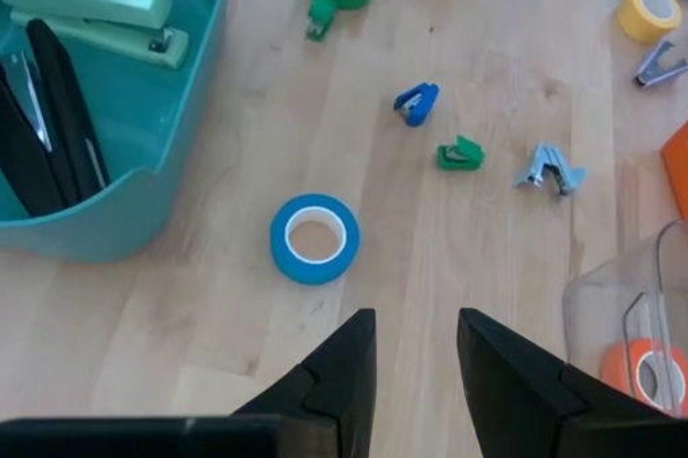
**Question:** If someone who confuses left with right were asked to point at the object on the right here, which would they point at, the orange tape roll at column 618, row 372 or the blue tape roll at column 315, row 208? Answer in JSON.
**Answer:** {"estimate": "the blue tape roll"}

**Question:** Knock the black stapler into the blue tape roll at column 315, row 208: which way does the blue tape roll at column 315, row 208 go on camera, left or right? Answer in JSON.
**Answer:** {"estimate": "right"}

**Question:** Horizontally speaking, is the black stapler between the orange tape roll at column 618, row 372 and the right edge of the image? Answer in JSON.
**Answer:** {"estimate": "no"}

